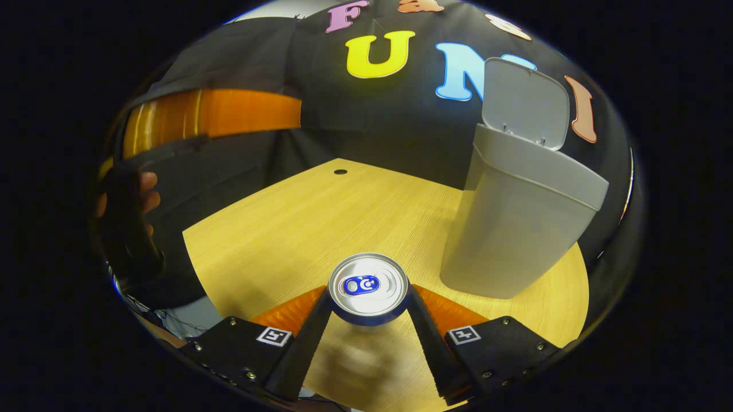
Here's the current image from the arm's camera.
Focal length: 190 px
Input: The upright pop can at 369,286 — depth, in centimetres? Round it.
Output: 13 cm
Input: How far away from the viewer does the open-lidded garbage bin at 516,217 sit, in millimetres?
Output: 168 mm
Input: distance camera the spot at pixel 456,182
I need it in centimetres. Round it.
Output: 59 cm
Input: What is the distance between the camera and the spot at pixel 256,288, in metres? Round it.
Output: 0.25 m
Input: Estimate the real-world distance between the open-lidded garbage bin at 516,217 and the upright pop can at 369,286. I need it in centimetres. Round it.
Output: 19 cm
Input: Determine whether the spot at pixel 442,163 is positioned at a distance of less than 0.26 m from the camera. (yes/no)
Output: No
